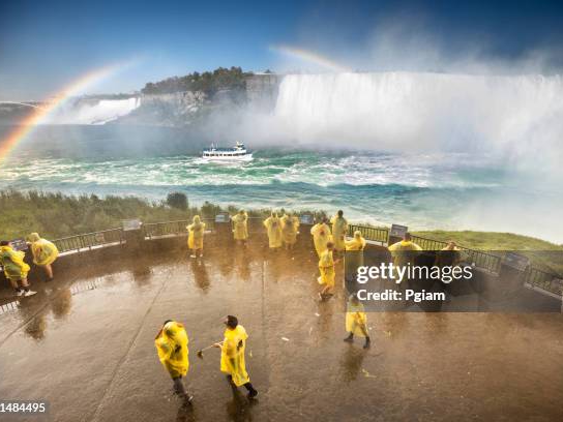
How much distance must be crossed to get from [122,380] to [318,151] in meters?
67.6

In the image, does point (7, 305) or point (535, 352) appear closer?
point (535, 352)

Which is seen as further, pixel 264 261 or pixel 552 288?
pixel 264 261

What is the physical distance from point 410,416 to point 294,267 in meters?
5.67

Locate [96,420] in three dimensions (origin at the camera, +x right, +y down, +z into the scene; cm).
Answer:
(-289, 328, 519)

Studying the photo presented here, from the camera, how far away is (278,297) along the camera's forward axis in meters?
8.60

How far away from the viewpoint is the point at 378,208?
33.9 m

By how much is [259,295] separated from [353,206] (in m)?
27.3

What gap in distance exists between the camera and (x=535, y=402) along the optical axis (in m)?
5.31

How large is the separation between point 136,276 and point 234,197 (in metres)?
28.9

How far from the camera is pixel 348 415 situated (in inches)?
202

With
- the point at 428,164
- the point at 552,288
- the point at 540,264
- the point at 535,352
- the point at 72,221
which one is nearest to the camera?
the point at 535,352

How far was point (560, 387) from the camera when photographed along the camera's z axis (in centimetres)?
558

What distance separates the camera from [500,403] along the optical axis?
17.4 feet

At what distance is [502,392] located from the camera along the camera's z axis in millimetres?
5518

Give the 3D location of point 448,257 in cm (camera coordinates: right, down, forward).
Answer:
(431, 119, 838)

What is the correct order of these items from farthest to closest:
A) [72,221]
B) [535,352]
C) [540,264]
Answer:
[72,221], [540,264], [535,352]

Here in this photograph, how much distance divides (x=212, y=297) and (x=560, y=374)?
24.6ft

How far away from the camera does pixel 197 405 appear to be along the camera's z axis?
17.6 feet

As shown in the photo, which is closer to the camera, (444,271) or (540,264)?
(444,271)

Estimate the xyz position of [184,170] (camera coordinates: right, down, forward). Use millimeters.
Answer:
(-16255, -6874, 55479)

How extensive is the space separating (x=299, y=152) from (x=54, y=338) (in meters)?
65.7

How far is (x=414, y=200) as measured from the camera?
36439mm
